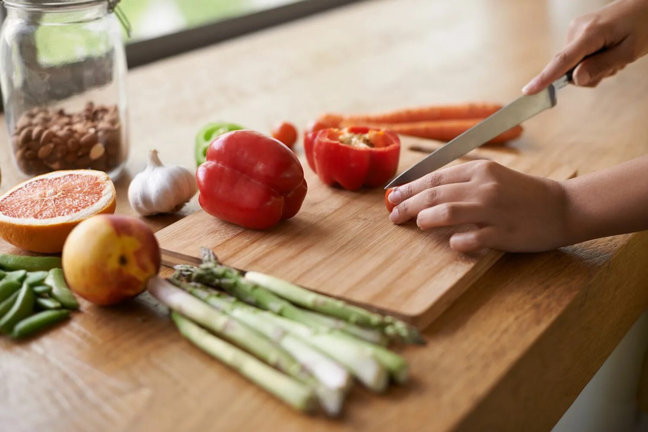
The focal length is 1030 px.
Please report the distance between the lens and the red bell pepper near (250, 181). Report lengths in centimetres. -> 84.5
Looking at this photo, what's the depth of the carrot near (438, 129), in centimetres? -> 108.1
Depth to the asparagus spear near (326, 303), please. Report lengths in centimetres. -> 73.1
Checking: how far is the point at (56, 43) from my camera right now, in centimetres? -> 95.2
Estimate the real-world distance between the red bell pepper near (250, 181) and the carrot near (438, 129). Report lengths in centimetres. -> 30.4
